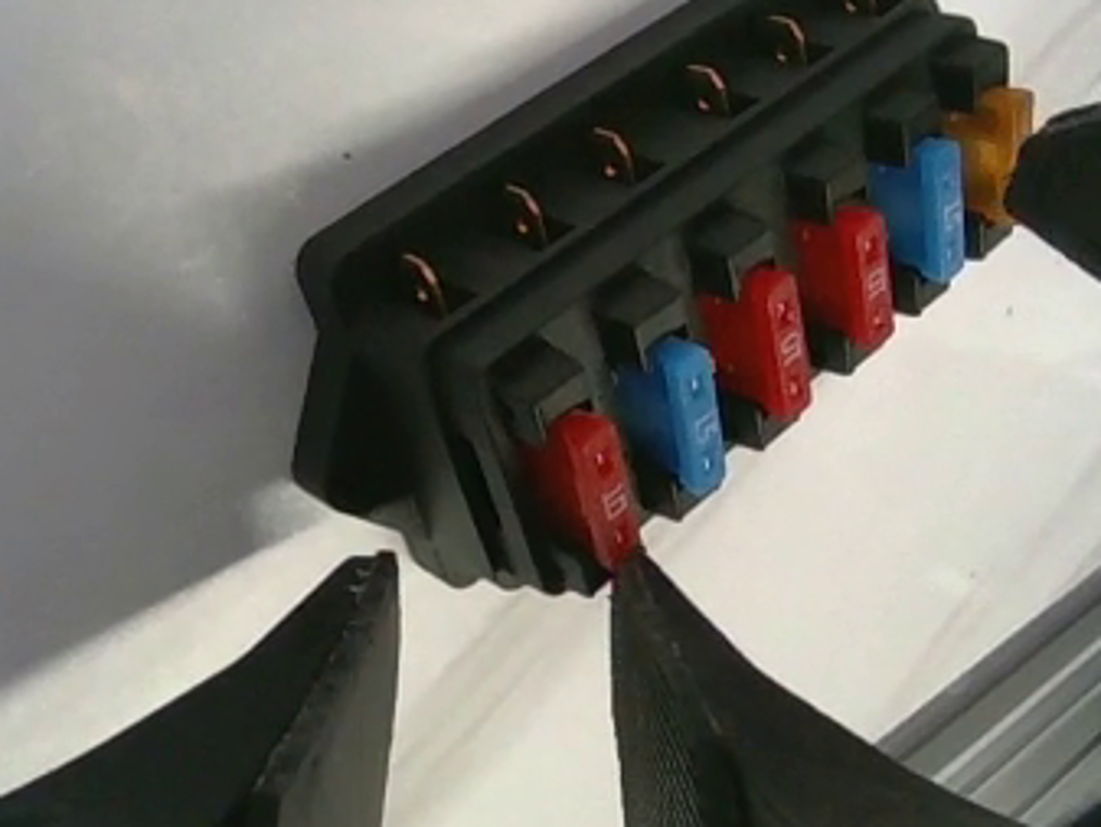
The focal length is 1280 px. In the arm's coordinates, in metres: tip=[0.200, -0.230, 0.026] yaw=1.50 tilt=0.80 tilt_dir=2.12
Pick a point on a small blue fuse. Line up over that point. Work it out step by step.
Small blue fuse: pixel (668, 400)
Spot straight below the gripper: (451, 568)
Offset right in the picture ≈ 0.014 m
Offset up in the picture ≈ 0.024 m
Picture right, in the arm's axes = (cos(yaw), sin(yaw)) = (cos(1.50), sin(1.50)) = (0.071, 0.997)
Picture up, in the arm's axes = (-sin(yaw), cos(yaw)) = (-0.997, 0.071)
Move = offset right · picture right + offset up · picture up = 0.014 · (0.071, 0.997) + 0.024 · (-0.997, 0.071) = (-0.023, 0.016) m
New position = tip + move = (0.200, -0.230) + (-0.023, 0.016) = (0.177, -0.214) m
Distance to move = √((-0.023)² + 0.016²) = 0.028 m
Lined up before the move (within 0.02 m)? 0.028 ≥ 0.02, so no
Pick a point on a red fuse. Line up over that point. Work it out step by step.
Red fuse: pixel (753, 335)
Spot straight below the gripper: (451, 568)
Offset right in the picture ≈ 0.029 m
Offset up in the picture ≈ 0.027 m
Picture right, in the arm's axes = (cos(yaw), sin(yaw)) = (cos(1.50), sin(1.50)) = (0.071, 0.997)
Picture up, in the arm's axes = (-sin(yaw), cos(yaw)) = (-0.997, 0.071)
Move = offset right · picture right + offset up · picture up = 0.029 · (0.071, 0.997) + 0.027 · (-0.997, 0.071) = (-0.025, 0.031) m
New position = tip + move = (0.200, -0.230) + (-0.025, 0.031) = (0.175, -0.199) m
Distance to move = √((-0.025)² + 0.031²) = 0.040 m
Lined up before the move (within 0.02 m)? 0.040 ≥ 0.02, so no
